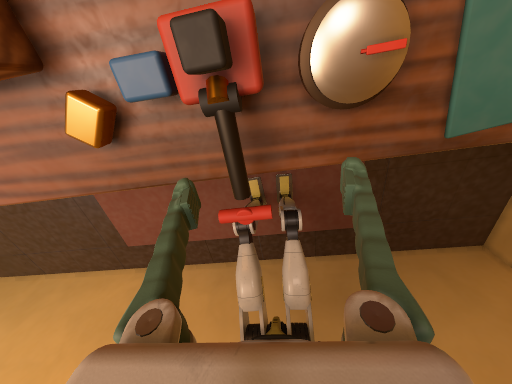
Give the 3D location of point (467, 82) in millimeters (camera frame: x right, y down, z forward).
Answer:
(371, -192, 348)

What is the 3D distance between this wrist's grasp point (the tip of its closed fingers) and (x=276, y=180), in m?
1.138

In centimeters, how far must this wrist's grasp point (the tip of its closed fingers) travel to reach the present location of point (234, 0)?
26.2

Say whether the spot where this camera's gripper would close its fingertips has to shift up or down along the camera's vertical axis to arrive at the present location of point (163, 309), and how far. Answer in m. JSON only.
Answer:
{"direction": "down", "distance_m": 0.051}

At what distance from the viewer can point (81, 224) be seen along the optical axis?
164.5cm

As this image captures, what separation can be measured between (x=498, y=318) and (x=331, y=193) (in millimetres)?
1129

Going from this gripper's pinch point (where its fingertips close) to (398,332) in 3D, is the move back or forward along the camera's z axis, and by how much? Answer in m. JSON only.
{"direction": "back", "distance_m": 0.120}

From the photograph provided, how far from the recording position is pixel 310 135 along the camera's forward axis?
1.384 feet

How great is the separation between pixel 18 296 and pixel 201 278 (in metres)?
1.769

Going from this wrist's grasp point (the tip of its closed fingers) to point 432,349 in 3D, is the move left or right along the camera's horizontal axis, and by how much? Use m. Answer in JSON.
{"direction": "right", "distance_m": 0.031}

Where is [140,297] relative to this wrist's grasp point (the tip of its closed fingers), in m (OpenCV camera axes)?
(-0.057, 0.052, -0.093)

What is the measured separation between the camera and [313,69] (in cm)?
31.7

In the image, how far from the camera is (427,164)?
121.6cm

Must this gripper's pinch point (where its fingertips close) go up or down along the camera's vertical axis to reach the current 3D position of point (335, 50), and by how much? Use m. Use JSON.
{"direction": "up", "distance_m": 0.206}

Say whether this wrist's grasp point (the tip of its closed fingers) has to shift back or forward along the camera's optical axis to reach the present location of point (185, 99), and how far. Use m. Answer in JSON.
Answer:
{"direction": "forward", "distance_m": 0.149}

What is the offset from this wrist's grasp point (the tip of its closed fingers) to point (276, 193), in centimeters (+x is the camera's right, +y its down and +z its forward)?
(13.3, 1.8, 119.0)

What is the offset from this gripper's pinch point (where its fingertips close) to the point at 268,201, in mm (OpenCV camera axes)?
(80, 75, 1228)

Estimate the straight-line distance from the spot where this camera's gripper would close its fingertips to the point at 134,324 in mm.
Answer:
130

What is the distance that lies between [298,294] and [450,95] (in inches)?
27.54

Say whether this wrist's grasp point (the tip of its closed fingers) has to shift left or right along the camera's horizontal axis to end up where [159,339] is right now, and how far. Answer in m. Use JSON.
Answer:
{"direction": "left", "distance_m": 0.040}
